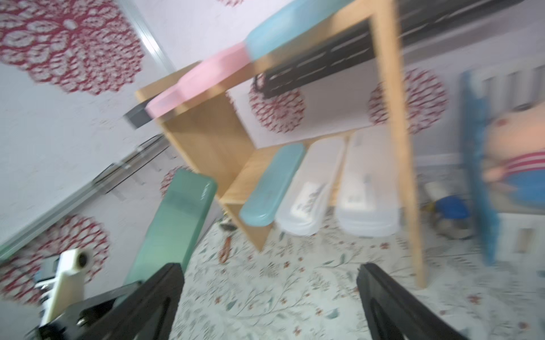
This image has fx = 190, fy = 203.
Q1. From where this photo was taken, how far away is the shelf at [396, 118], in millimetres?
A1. 184 millimetres

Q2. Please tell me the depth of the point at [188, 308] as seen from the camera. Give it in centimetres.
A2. 53.7 centimetres

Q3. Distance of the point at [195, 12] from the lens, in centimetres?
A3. 59.4 centimetres

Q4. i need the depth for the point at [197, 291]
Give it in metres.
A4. 0.568 metres

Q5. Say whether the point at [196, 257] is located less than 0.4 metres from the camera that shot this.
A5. No

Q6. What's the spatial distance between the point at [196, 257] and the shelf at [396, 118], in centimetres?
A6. 72.0 centimetres

